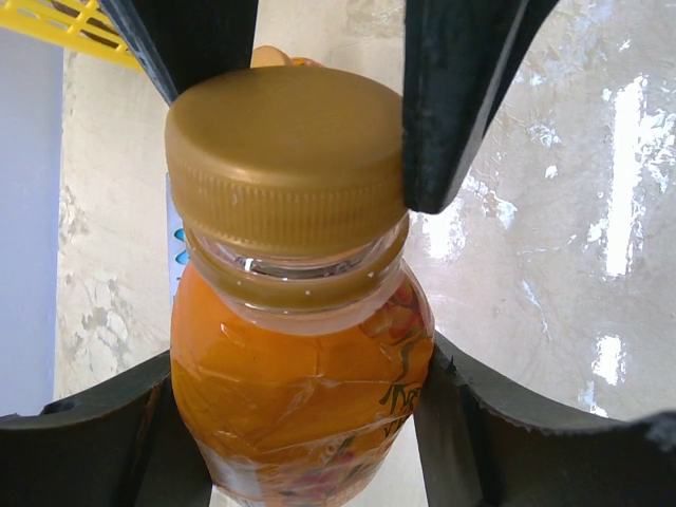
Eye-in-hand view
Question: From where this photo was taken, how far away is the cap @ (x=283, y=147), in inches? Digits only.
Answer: 2.2

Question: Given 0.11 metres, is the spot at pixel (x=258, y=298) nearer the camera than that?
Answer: yes

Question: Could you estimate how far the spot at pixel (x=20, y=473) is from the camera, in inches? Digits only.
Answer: 1.9

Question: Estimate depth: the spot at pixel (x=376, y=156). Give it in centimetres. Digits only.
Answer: 5.6

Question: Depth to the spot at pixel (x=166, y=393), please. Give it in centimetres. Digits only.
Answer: 8.5

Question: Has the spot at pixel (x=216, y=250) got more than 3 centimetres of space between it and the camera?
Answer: yes

